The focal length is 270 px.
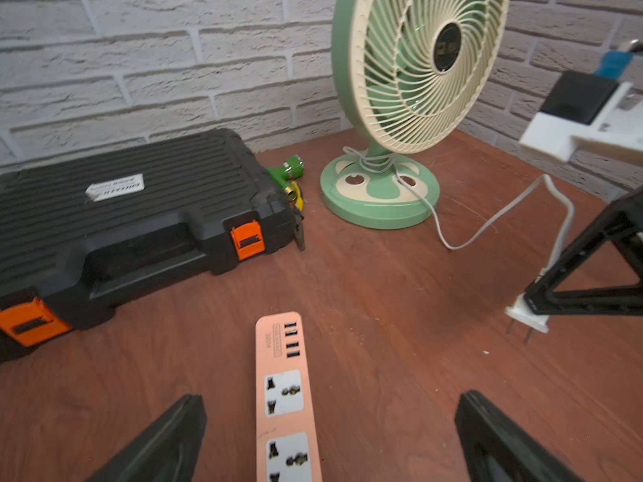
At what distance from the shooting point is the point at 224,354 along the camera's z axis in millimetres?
291

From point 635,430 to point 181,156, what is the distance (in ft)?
1.976

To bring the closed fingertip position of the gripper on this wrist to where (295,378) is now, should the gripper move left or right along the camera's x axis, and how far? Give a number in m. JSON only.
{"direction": "left", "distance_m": 0.027}

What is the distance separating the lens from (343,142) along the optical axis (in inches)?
23.84

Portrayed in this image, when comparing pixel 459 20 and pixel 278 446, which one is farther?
pixel 459 20

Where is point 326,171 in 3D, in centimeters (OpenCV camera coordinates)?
(1.0, -12.0, 50.1)

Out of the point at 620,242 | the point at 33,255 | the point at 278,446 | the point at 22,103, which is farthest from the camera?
the point at 22,103

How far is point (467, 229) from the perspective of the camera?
0.411 metres

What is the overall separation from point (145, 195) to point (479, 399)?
15.40 inches

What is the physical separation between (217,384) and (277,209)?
0.195 metres

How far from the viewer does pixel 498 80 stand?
598 millimetres

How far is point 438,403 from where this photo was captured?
0.253 meters

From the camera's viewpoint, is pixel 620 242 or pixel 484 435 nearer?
pixel 484 435

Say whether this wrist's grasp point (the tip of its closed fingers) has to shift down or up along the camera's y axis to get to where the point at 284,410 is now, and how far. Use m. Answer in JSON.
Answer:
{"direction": "down", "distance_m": 0.082}

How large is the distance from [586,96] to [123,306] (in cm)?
46.7

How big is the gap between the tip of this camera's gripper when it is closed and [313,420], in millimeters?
154

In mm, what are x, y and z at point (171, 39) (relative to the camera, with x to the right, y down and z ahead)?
(-250, -317, 470)

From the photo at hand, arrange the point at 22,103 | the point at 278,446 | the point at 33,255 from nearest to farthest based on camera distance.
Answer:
the point at 278,446, the point at 33,255, the point at 22,103

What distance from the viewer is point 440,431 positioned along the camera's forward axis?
0.238 meters

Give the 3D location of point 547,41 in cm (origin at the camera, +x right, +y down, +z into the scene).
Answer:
(43.7, -36.1, 50.5)

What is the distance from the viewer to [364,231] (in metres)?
0.415

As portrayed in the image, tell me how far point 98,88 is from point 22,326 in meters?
0.373

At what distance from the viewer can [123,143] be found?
51.4 centimetres

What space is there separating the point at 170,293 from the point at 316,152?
15.02 inches

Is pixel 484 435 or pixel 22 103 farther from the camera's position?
pixel 22 103

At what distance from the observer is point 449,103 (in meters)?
0.350

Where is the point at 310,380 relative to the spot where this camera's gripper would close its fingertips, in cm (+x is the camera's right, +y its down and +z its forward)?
(-1.5, 8.0, 17.7)
